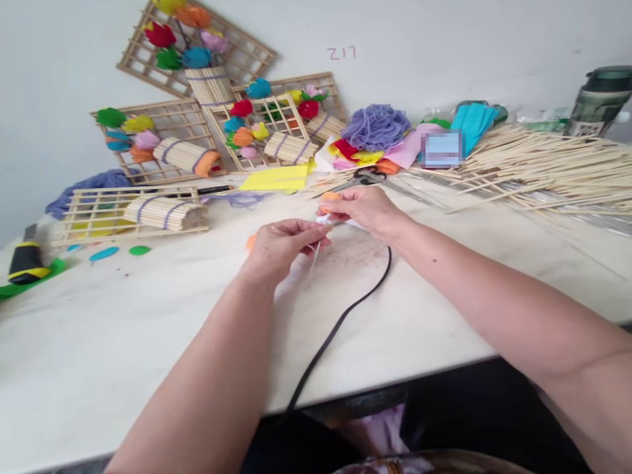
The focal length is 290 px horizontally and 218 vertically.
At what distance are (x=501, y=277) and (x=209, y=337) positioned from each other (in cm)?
25.9

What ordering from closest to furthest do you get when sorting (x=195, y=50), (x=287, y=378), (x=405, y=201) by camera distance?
(x=287, y=378), (x=405, y=201), (x=195, y=50)

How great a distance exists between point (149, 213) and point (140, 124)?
29.0 centimetres

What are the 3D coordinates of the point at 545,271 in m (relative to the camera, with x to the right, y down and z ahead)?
(0.259, 0.051, 0.300)

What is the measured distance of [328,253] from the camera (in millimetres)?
407

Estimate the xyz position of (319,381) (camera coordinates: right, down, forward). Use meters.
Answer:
(0.006, 0.168, 0.276)

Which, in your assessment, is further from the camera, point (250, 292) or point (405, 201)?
point (405, 201)

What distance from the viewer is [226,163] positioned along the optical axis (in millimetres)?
694

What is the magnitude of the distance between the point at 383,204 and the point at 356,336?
18.0 centimetres

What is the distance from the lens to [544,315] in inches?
8.10

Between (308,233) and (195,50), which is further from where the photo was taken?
(195,50)

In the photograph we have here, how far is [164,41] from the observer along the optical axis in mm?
500

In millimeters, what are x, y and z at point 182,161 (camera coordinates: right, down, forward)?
(-286, -221, 641)

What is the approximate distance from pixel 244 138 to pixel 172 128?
0.667ft

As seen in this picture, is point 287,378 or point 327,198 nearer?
point 287,378

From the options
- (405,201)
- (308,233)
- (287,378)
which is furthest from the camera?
(405,201)

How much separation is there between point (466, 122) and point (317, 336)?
2.086ft

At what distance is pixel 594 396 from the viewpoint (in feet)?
0.600

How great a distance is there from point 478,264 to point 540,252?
14.8 cm

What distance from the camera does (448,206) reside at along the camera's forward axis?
1.417ft

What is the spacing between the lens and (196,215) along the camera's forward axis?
0.541 metres

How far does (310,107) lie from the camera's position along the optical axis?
23.13 inches

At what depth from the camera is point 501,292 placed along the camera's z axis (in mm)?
225
